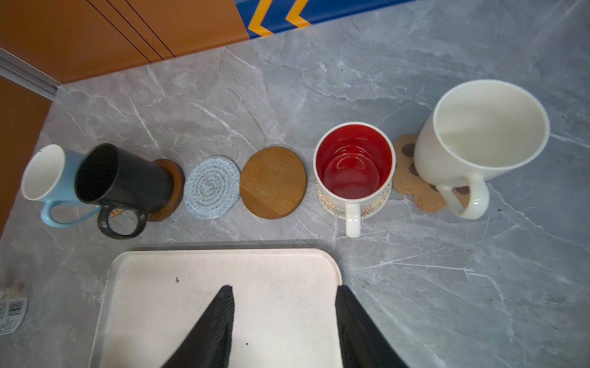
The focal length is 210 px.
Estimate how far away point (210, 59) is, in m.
0.448
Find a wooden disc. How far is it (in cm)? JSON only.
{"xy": [273, 179], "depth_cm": 32.1}
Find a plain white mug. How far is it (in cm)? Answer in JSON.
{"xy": [484, 133], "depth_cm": 22.2}
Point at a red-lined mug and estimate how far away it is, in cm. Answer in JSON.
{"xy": [355, 154], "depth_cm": 28.3}
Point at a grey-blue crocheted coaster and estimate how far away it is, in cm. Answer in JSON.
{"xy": [212, 185], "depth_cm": 35.1}
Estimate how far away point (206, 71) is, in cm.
44.2
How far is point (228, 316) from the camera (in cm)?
8.5
